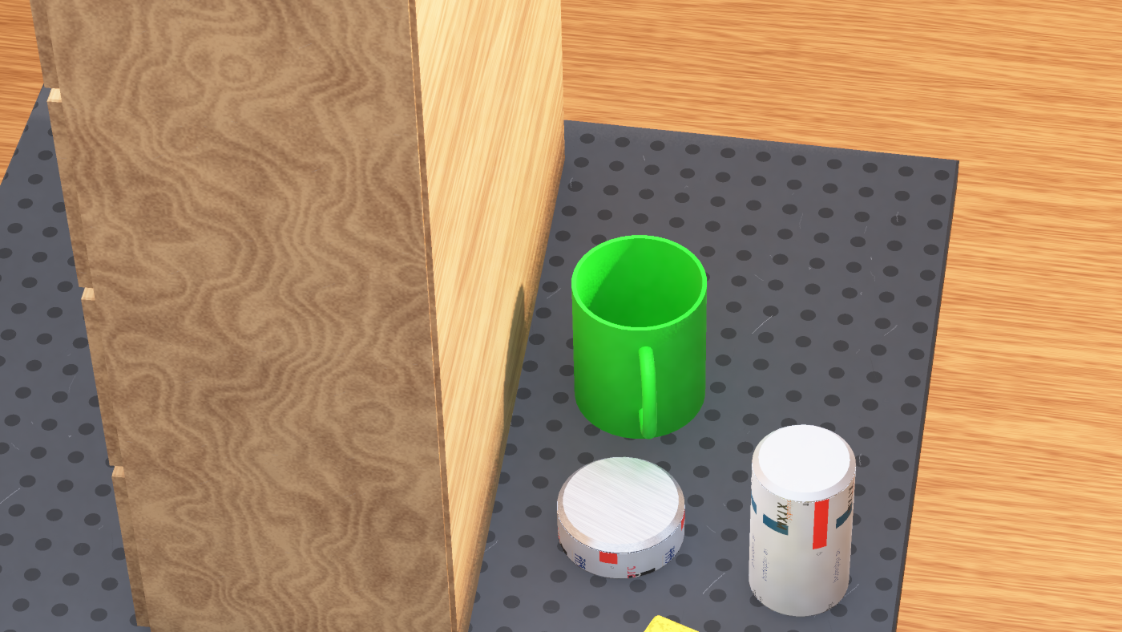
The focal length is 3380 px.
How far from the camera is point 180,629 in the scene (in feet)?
7.207

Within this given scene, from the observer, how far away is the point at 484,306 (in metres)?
2.160

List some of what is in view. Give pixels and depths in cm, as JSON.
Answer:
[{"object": "can", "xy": [620, 517], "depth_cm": 223.4}]

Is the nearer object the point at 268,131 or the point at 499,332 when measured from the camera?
the point at 268,131

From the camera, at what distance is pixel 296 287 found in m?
1.954

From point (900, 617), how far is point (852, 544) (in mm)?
872

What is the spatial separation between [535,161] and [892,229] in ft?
0.941

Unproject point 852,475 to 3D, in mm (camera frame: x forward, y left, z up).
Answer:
(2144, -185, -101)

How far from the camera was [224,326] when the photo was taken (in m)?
1.986

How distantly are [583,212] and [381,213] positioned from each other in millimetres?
601

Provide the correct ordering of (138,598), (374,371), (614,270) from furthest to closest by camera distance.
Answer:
(614,270), (138,598), (374,371)

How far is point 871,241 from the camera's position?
8.083 ft

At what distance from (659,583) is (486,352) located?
19.7cm

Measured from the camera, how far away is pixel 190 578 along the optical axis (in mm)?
2158

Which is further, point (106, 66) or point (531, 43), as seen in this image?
point (531, 43)

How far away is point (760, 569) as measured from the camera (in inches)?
86.54

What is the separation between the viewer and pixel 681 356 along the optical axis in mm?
2287

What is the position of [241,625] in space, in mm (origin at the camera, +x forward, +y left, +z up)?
(2185, 207, -200)
